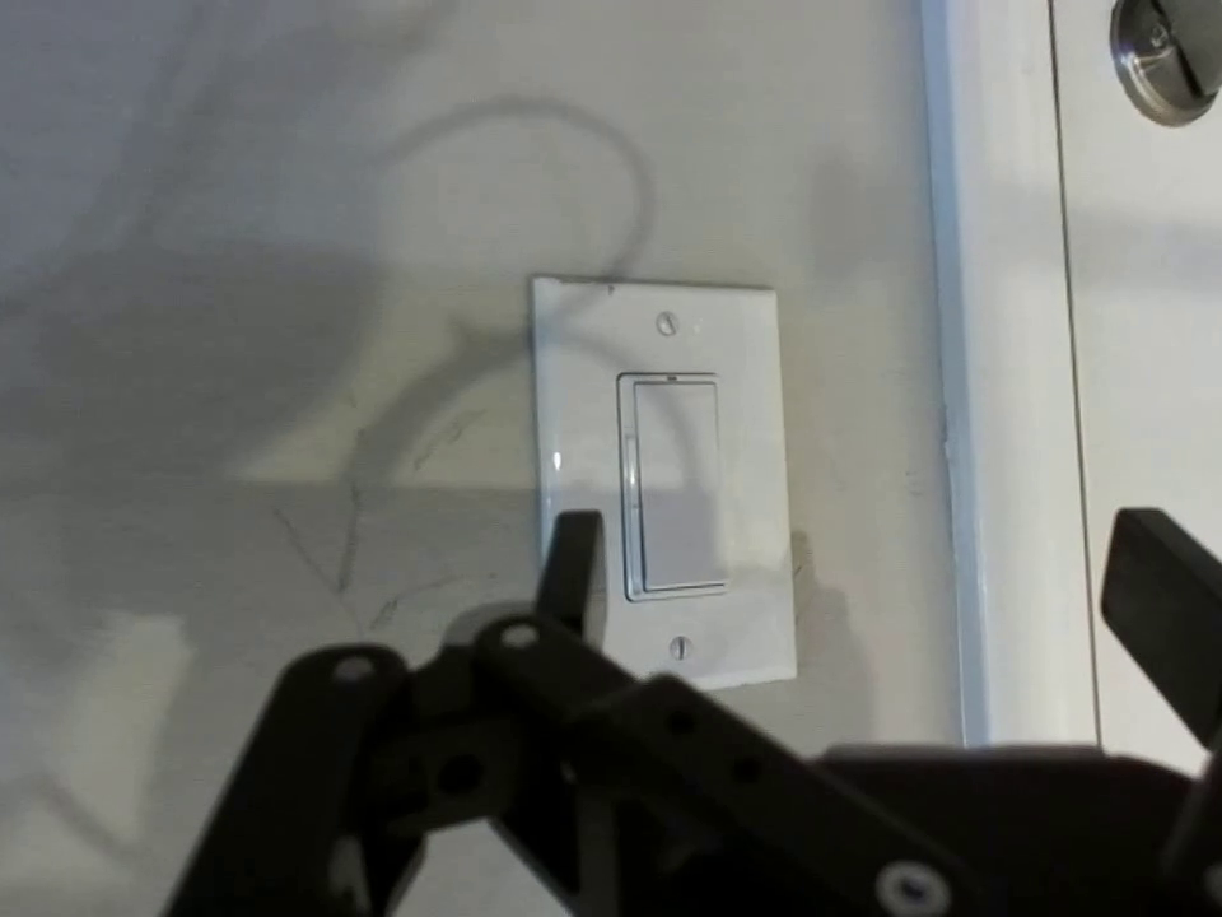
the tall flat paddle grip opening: 3.1 centimeters
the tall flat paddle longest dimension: 6.5 centimeters
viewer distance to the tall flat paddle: 27.7 centimeters
